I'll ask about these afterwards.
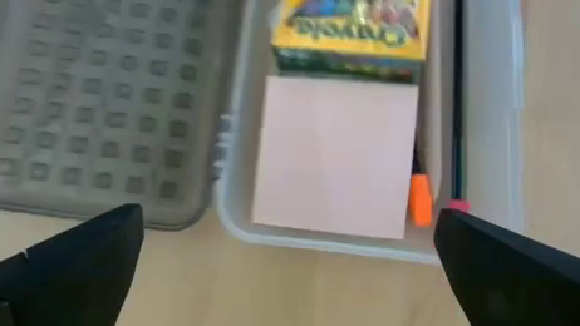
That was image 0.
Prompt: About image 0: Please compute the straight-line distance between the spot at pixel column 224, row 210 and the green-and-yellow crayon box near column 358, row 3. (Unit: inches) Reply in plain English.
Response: The green-and-yellow crayon box near column 358, row 3 lies at a distance from the spot at pixel column 224, row 210 of about 4.5 inches.

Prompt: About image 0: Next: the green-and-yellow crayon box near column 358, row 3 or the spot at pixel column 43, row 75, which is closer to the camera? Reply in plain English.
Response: The nearer to the camera, of the green-and-yellow crayon box near column 358, row 3 and the spot at pixel column 43, row 75, is the green-and-yellow crayon box near column 358, row 3.

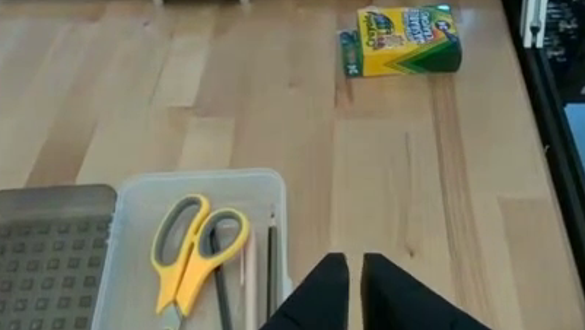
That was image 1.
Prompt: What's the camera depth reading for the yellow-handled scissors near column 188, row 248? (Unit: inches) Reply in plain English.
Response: The yellow-handled scissors near column 188, row 248 appear at a camera distance of 14.1 inches.

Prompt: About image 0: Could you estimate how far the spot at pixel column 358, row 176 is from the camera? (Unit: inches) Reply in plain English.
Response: By my estimate, the spot at pixel column 358, row 176 is 7.9 inches from the camera.

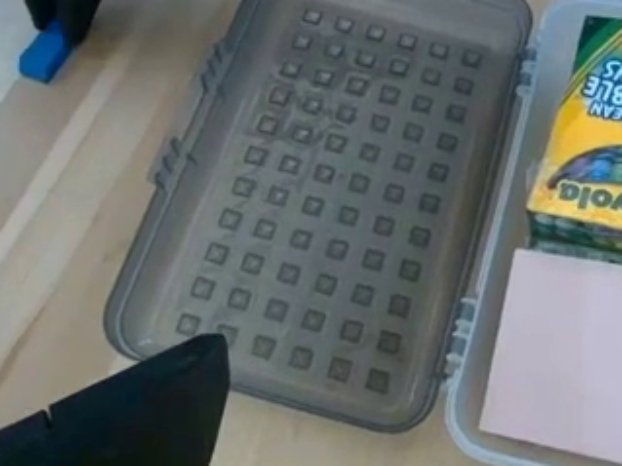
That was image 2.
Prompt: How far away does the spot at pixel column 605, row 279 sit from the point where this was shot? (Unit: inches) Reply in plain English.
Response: The distance between the lens and the spot at pixel column 605, row 279 is 9.9 inches.

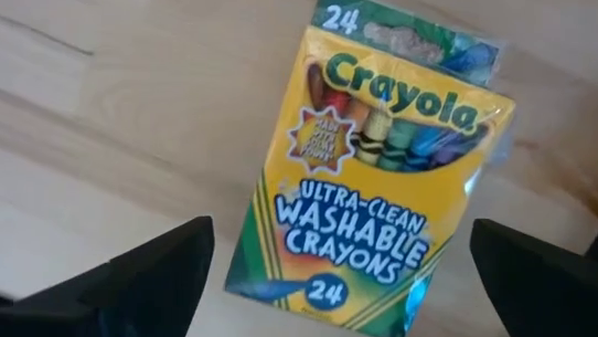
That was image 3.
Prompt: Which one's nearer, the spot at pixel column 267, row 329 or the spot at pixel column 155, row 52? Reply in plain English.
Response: Of the spot at pixel column 267, row 329 and the spot at pixel column 155, row 52, the one in front from the camera's view is the spot at pixel column 155, row 52.

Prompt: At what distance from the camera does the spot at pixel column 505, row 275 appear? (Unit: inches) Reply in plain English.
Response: From the viewpoint of this photo, the spot at pixel column 505, row 275 is 3.5 inches away.

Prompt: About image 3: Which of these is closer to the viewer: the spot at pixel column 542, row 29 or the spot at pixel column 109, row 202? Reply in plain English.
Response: Checking the spot at pixel column 542, row 29 against the spot at pixel column 109, row 202, the one with less depth is the spot at pixel column 542, row 29.

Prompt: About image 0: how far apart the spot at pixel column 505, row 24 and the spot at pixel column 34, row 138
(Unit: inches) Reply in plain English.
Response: The real-world distance between the spot at pixel column 505, row 24 and the spot at pixel column 34, row 138 is approximately 10.1 inches.

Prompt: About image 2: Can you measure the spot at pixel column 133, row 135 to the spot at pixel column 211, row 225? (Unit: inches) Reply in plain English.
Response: The distance separating the spot at pixel column 133, row 135 and the spot at pixel column 211, row 225 is roughly 3.2 inches.

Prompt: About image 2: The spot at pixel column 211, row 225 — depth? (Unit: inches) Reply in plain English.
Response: The spot at pixel column 211, row 225 appears at a camera distance of 12.3 inches.

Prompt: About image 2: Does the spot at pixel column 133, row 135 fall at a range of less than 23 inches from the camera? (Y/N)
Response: Y

